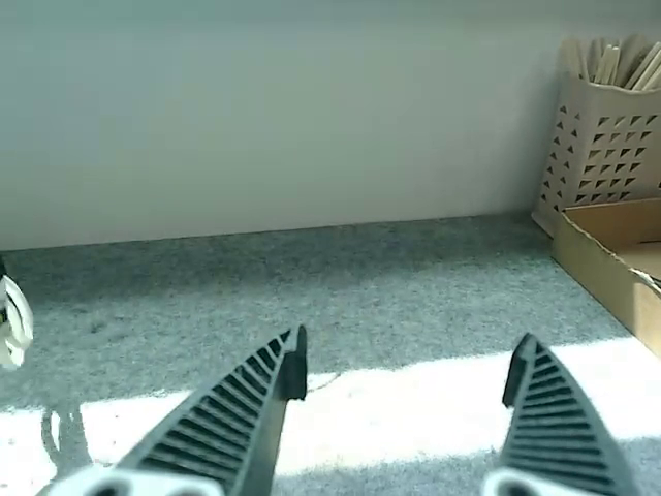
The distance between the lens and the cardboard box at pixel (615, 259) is 0.390 m.
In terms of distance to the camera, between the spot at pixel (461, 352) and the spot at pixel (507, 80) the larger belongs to the spot at pixel (507, 80).
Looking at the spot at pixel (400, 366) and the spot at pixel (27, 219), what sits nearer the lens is the spot at pixel (400, 366).
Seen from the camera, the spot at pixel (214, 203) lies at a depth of 0.498 m.
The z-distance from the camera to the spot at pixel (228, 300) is 0.411 m.
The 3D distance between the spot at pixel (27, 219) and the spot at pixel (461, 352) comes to 0.438 m.
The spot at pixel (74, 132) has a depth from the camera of 0.436 m.
